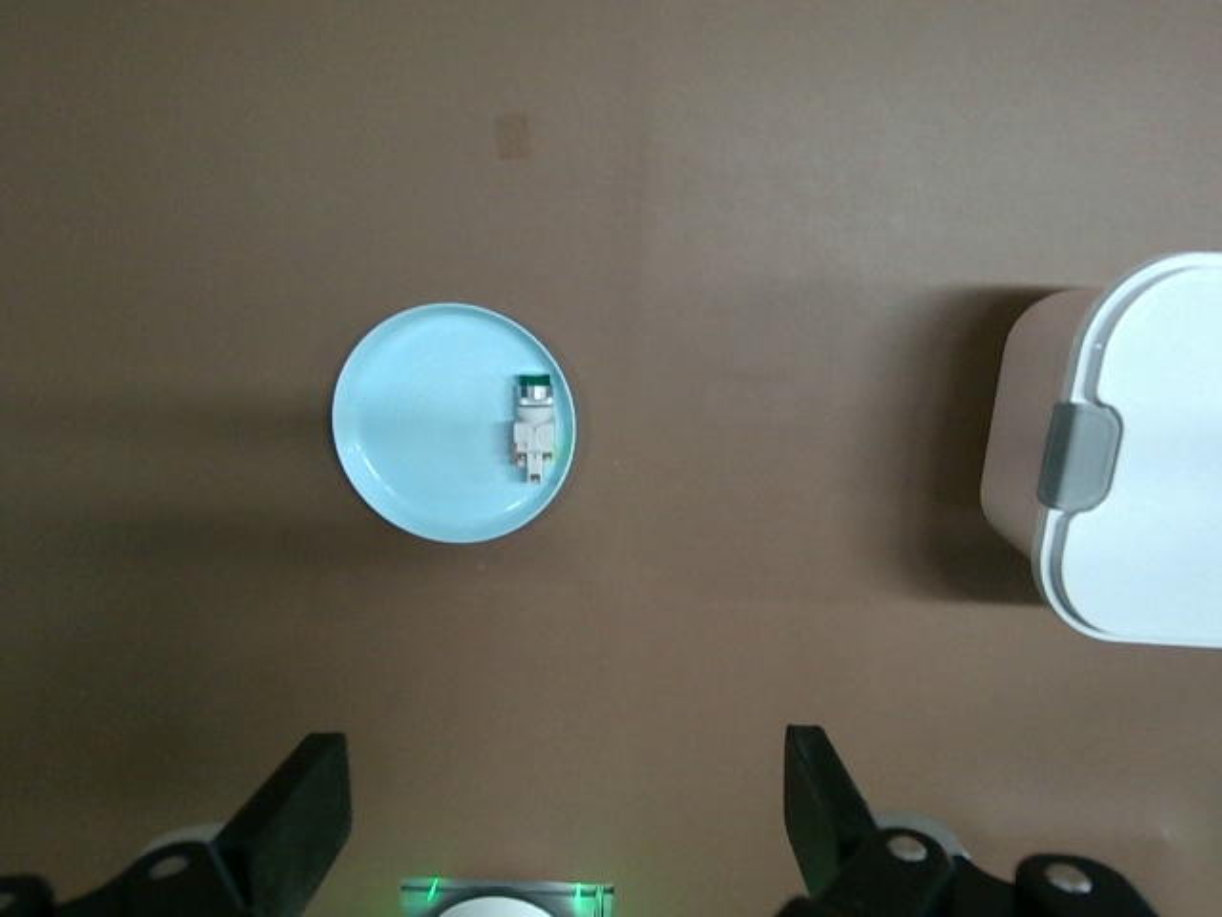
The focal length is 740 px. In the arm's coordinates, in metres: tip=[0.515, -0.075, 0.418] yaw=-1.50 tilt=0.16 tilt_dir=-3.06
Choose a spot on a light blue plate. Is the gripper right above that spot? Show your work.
Light blue plate: pixel (422, 409)
Going straight down, the gripper lands at: (602, 409)
Offset right in the picture: about -0.139 m
Offset up in the picture: about 0.005 m
Picture right, in the arm's axes = (cos(yaw), sin(yaw)) = (cos(-1.50), sin(-1.50)) = (0.071, -0.997)
Picture up, in the arm's axes = (-sin(yaw), cos(yaw)) = (0.997, 0.071)
Move = offset right * picture right + offset up * picture up = -0.139 * (0.071, -0.997) + 0.005 * (0.997, 0.071) = (-0.005, 0.139) m
Target = tip + move = (0.515, -0.075) + (-0.005, 0.139) = (0.510, 0.064) m
Distance to move = sqrt((-0.005)^2 + 0.139^2) = 0.139 m
Lined up (within 0.02 m)? 0.139 >= 0.02, so no
